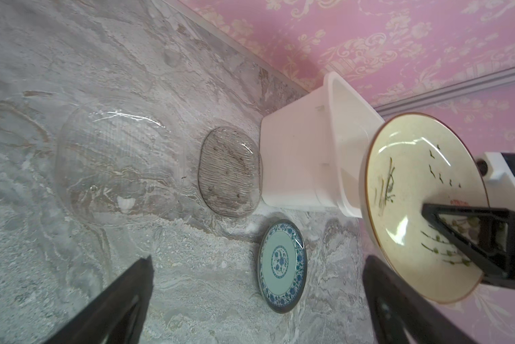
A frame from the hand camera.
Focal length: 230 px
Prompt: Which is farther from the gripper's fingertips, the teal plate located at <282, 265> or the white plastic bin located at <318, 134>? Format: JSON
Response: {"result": "teal plate"}

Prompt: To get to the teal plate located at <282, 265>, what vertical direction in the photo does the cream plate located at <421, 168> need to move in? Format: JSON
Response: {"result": "down"}

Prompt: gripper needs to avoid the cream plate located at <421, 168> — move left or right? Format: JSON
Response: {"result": "left"}

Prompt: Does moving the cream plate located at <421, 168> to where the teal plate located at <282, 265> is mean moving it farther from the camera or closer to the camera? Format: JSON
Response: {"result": "farther"}

